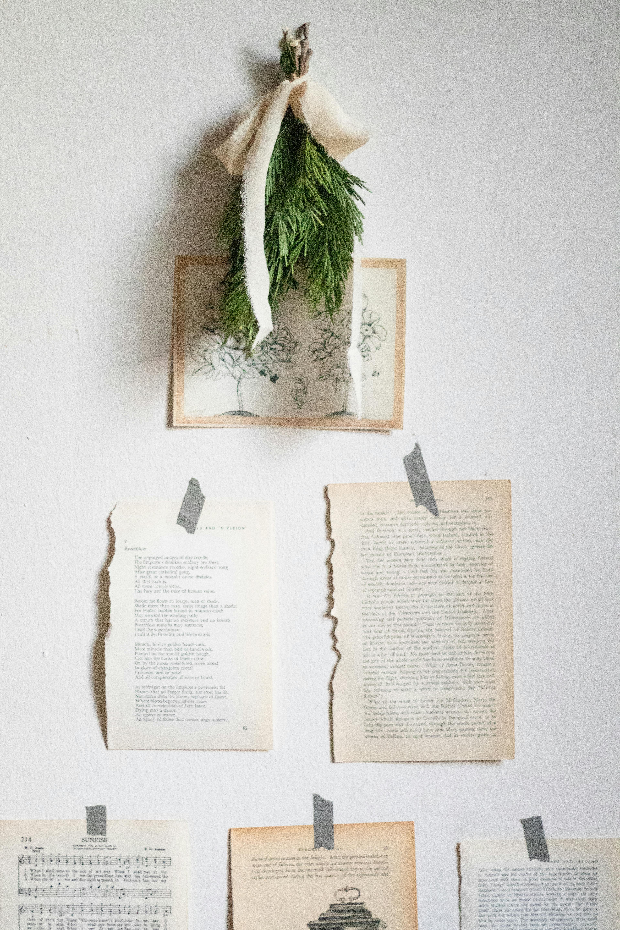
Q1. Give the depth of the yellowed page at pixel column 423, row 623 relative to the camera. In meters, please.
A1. Looks like 0.589 meters.

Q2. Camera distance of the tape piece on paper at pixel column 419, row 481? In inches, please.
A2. Looks like 23.2 inches.

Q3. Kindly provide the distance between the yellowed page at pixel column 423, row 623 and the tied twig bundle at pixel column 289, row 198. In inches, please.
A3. I get 12.2 inches.

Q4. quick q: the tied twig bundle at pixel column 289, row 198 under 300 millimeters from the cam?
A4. no

